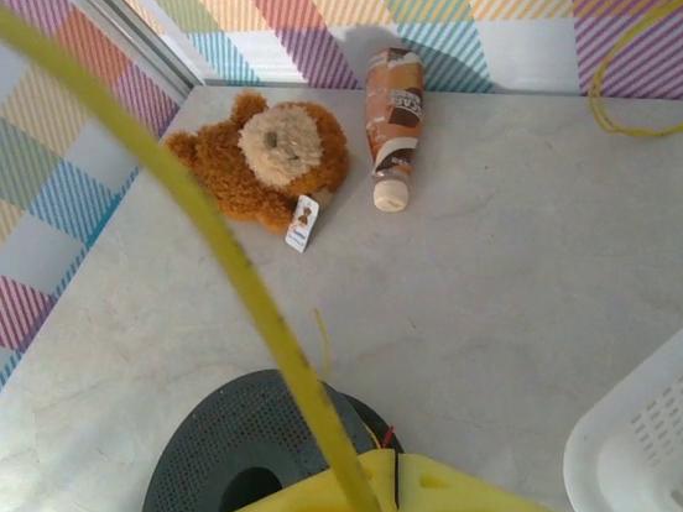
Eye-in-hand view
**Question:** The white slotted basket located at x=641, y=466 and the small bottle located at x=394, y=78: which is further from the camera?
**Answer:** The small bottle

